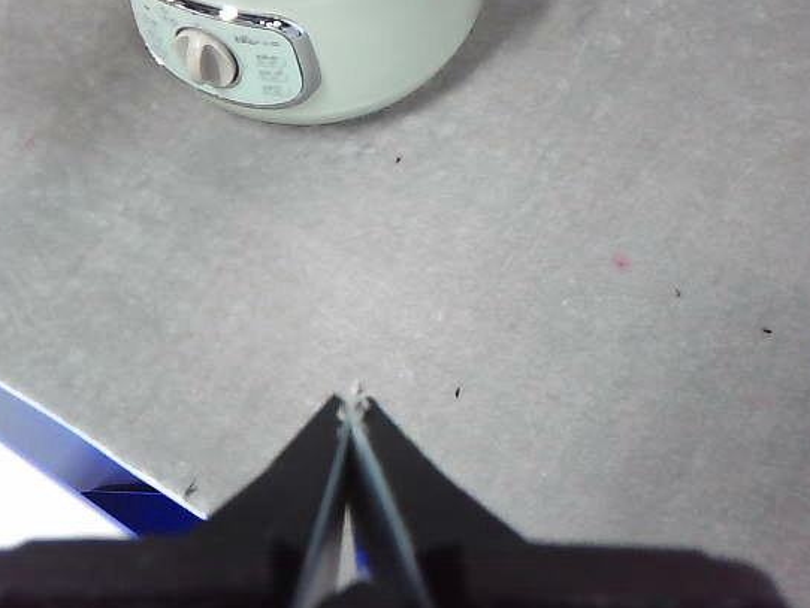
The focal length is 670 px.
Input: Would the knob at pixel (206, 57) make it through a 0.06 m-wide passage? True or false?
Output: true
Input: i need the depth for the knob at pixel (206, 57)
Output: 0.388 m
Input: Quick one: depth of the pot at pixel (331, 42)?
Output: 0.381 m
